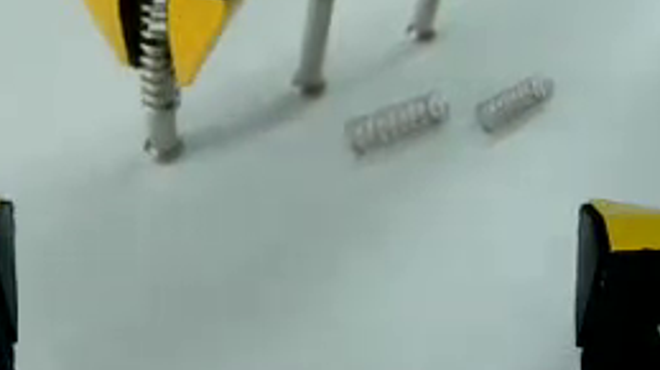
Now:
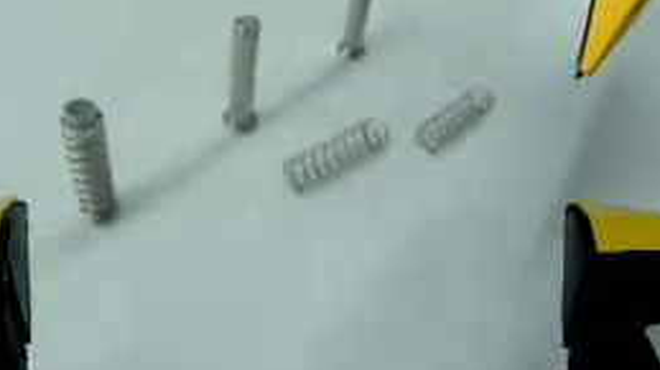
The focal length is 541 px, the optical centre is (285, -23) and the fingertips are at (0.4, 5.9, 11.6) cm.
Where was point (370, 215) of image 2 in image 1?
[425, 185]
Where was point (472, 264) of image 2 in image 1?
[516, 238]
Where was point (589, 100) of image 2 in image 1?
[643, 99]
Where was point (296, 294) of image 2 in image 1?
[344, 246]
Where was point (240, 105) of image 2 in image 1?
[309, 69]
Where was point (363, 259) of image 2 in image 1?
[412, 220]
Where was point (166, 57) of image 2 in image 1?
[243, 20]
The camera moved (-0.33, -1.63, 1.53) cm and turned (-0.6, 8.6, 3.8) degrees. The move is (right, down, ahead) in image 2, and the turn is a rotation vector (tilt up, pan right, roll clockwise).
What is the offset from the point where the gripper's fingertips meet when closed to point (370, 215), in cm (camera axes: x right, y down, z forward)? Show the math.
Same point in image 1: (425, 185)
Lens distortion: too large to triangulate
Depth by eye ≈ 20.8 cm
Right of the camera ≈ 3.6 cm
Down from the camera ≈ 9.9 cm
Offset = (right, down, depth) - fingertips = (3.6, 9.9, 20.8) - (0.4, 5.9, 11.6) = (3.2, 4.0, 9.2) cm
Would the fingertips close on that exact spot? no
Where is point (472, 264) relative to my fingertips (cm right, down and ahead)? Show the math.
Same point in image 1: (516, 238)
Lens distortion: too large to triangulate
Depth by eye ≈ 18.6 cm
Right of the camera ≈ 7.5 cm
Down from the camera ≈ 11.5 cm
Offset = (right, down, depth) - fingertips = (7.5, 11.5, 18.6) - (0.4, 5.9, 11.6) = (7.1, 5.6, 7.0) cm
Would the fingertips close on that exact spot? no
